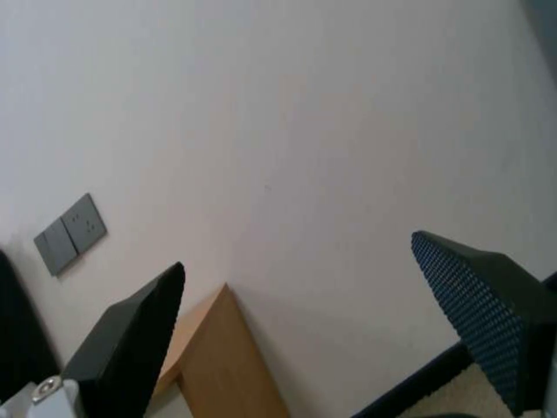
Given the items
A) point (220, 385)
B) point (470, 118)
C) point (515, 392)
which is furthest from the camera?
point (470, 118)

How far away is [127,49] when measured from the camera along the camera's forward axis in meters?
0.677

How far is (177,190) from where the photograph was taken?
693 mm

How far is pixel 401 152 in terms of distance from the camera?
0.659 metres

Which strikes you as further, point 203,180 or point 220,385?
point 203,180

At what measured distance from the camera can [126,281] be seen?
0.714 m

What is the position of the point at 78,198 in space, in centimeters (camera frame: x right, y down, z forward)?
(-50.8, -2.6, 70.7)

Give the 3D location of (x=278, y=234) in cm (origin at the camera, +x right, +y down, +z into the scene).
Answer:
(-0.2, 4.1, 68.6)

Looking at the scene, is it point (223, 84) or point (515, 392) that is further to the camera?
point (223, 84)

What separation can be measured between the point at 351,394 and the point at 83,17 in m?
0.961

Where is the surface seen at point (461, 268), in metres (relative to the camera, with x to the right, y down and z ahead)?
(0.060, 0.014, 0.092)

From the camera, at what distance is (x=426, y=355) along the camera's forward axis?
2.264 feet

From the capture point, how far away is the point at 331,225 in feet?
2.226

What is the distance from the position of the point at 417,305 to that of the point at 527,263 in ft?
0.879

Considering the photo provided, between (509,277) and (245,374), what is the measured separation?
56.5cm

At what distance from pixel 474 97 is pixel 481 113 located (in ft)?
0.107

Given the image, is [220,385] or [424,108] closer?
[220,385]

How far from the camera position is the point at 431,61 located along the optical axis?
64.2 centimetres

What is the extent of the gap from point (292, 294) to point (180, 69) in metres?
0.491

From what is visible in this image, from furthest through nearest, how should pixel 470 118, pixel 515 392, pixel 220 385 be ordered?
pixel 470 118 > pixel 220 385 > pixel 515 392

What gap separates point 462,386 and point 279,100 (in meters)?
0.669

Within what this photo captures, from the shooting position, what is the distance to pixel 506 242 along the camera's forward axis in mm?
662

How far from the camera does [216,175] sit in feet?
2.249
